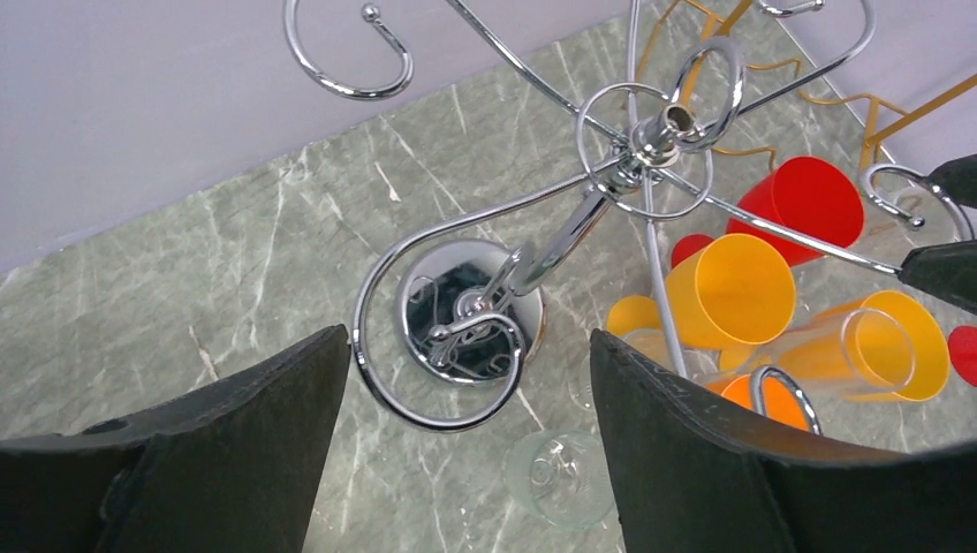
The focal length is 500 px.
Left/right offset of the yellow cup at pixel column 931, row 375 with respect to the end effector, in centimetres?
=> right: 34.4
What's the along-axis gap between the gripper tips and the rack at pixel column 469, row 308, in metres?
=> 0.201
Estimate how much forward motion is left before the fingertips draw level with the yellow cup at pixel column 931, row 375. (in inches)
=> 4.1
